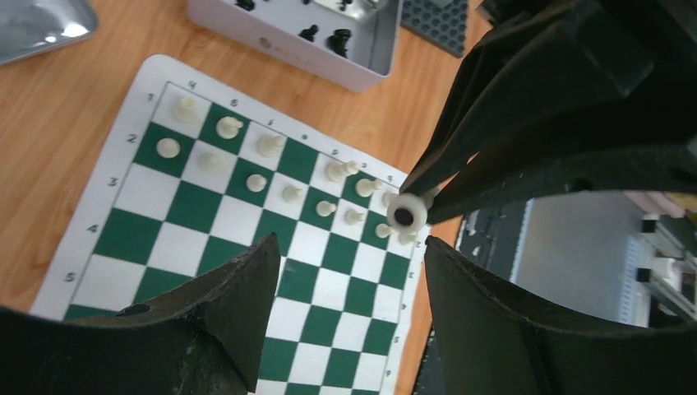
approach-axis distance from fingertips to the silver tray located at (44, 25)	17.4 centimetres
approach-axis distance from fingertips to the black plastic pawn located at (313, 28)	27.4 centimetres
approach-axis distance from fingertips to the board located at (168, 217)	9.0 centimetres
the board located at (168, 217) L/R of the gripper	left
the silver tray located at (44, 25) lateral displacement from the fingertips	left by 22.0 centimetres
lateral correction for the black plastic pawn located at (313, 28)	left by 4.1 centimetres
